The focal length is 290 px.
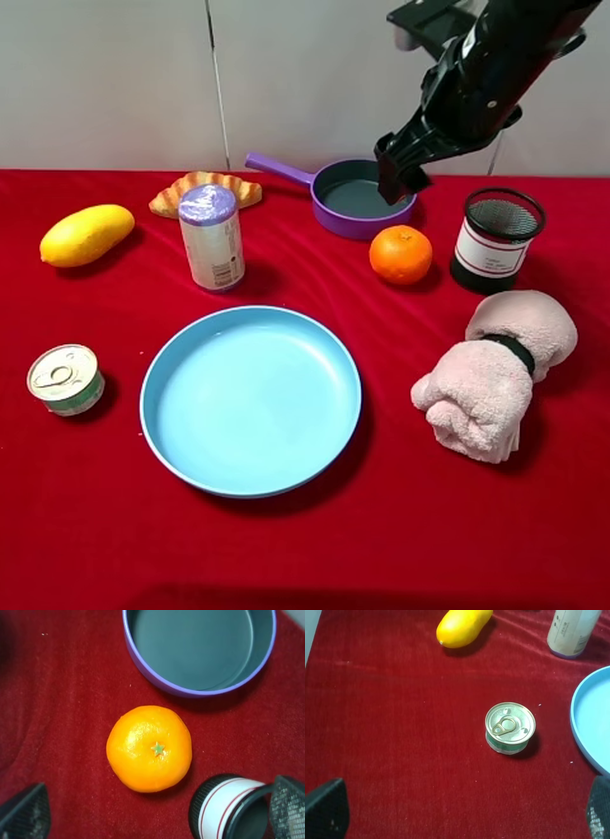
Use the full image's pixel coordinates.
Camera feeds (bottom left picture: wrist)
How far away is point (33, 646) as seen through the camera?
0.273 meters

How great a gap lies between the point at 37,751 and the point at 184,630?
0.187 meters

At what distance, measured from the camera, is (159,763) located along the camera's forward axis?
23.0 centimetres

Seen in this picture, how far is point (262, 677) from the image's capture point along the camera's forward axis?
0.313 m

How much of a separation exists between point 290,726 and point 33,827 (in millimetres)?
291

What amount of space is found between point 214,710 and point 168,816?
0.386 ft

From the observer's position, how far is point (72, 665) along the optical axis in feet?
0.912

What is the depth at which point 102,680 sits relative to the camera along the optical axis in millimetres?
282

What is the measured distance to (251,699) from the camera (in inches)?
12.16

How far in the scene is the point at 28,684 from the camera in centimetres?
26.9

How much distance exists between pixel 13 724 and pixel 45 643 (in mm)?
83

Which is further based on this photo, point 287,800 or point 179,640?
point 179,640

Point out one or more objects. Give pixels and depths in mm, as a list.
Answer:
- cup (229, 808): 219 mm

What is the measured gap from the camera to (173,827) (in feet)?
0.931

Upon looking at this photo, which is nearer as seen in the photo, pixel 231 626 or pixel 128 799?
pixel 128 799

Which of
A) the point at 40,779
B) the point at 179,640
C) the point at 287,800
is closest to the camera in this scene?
the point at 287,800

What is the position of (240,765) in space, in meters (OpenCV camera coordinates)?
(0.093, 0.041, 0.301)

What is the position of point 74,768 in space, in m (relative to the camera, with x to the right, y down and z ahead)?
(-0.072, 0.039, 0.271)
